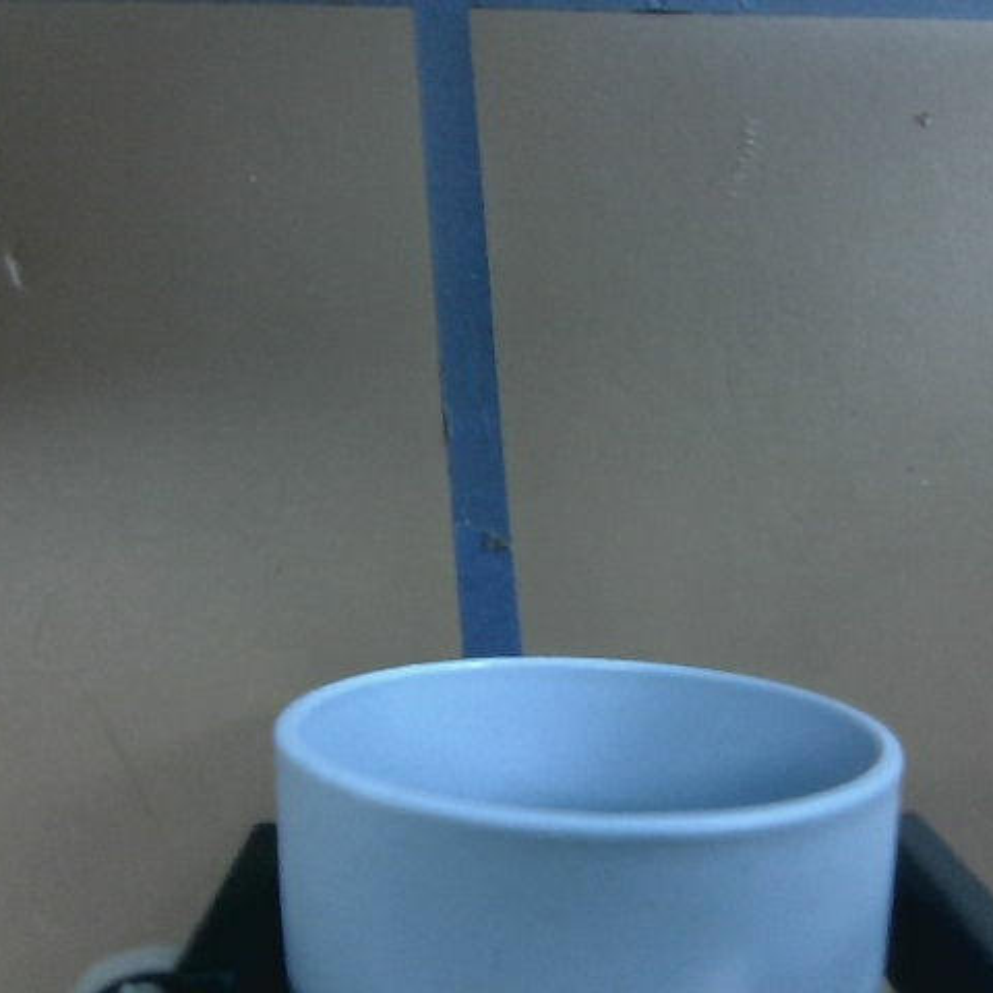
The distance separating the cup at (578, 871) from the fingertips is 67 mm.
